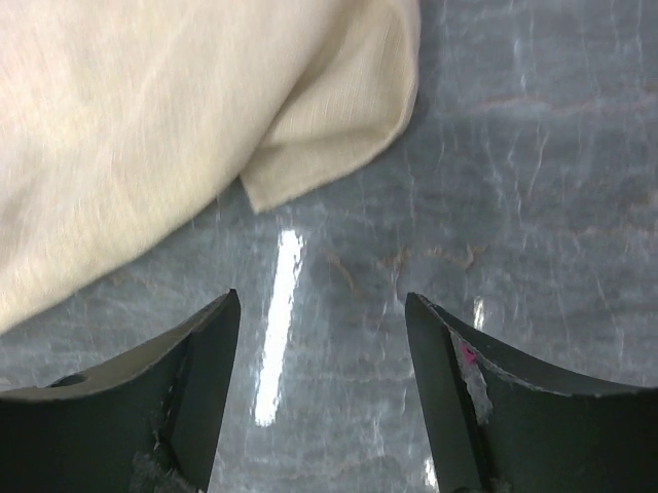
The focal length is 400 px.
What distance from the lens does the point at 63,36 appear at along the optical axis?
8.46 inches

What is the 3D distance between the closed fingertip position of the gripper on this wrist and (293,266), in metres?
0.053

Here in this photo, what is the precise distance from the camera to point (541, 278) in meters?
0.174

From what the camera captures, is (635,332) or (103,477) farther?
(635,332)

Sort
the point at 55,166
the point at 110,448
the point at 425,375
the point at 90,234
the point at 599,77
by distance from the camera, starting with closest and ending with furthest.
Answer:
the point at 110,448, the point at 425,375, the point at 599,77, the point at 90,234, the point at 55,166

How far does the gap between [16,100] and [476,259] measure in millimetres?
264

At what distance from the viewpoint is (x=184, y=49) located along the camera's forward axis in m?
0.184

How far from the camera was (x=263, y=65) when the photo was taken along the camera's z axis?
0.559 feet

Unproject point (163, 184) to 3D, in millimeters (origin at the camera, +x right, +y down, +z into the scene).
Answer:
(-72, -28, 177)

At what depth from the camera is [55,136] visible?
0.730ft

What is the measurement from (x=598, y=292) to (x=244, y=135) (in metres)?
0.166

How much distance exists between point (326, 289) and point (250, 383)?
0.217 feet

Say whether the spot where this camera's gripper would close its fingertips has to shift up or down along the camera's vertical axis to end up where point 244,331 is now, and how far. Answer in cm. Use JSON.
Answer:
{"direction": "down", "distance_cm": 2.3}

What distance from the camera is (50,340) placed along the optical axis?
23.7cm

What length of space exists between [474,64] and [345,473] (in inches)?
8.02

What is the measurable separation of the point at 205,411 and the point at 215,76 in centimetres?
13.9

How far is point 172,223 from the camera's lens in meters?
0.183

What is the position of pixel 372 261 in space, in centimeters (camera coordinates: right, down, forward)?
(2.1, 0.7, 19.0)

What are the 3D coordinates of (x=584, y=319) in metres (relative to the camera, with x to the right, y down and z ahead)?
(0.111, 0.031, 0.171)

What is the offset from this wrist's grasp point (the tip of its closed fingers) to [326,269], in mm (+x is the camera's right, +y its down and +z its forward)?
(2, -10, 46)

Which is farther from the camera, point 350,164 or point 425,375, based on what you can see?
point 350,164

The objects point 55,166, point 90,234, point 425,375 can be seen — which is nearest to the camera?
point 425,375

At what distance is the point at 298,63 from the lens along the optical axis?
0.171 m

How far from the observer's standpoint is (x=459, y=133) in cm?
17.6

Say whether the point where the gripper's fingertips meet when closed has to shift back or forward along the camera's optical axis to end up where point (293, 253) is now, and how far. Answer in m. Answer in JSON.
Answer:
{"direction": "forward", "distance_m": 0.049}

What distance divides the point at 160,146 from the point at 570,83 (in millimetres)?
177
